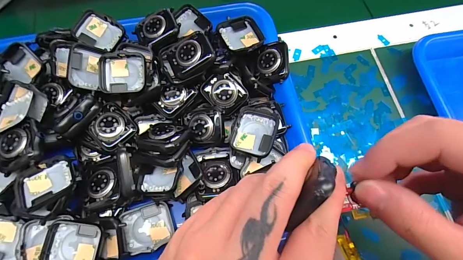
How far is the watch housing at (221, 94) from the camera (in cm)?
25.1
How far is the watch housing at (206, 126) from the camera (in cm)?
24.6
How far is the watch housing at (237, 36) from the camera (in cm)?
26.2
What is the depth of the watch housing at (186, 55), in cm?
24.0
